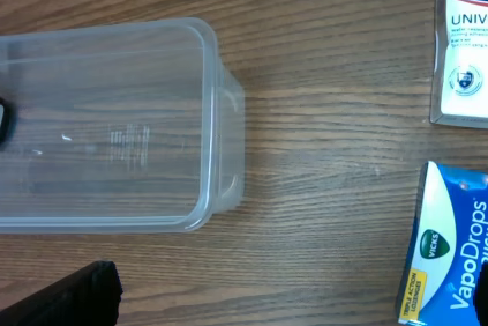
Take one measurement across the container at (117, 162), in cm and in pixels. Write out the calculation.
True size ≈ 13.6 cm
Edges: (85, 28), (85, 232)
Apparent size = 232 − 28 = 204 px
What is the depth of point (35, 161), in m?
0.357
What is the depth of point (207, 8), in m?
0.347
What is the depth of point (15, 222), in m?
0.246
